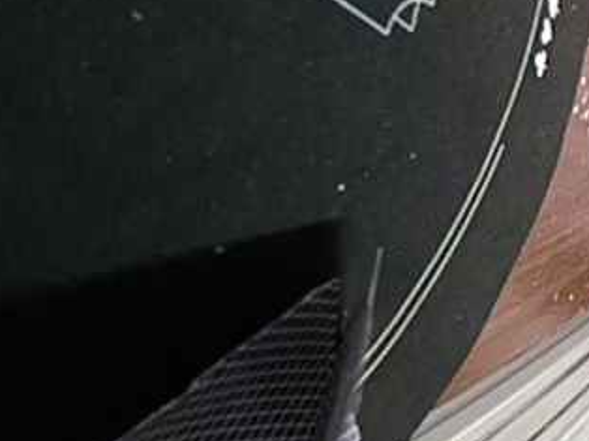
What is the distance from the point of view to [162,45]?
9.6 cm

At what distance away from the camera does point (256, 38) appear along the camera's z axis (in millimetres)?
110

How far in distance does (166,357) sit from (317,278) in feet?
0.133

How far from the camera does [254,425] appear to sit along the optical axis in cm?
11.6

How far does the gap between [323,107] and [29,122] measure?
0.201 ft

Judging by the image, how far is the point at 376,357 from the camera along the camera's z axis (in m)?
0.162

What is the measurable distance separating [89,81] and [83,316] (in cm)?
3.7

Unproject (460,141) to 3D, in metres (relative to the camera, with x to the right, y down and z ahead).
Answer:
(0.045, -0.022, 0.167)

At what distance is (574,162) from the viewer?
0.245 meters

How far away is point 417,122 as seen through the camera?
0.151 metres

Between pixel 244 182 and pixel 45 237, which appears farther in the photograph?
pixel 244 182

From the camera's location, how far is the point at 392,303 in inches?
6.39

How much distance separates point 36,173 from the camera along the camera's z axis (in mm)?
86

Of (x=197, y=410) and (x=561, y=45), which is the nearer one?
(x=197, y=410)

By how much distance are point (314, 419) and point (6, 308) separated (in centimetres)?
6.5

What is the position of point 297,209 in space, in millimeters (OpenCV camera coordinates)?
(1, -2, 128)

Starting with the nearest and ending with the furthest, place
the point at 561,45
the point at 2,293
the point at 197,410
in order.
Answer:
1. the point at 2,293
2. the point at 197,410
3. the point at 561,45

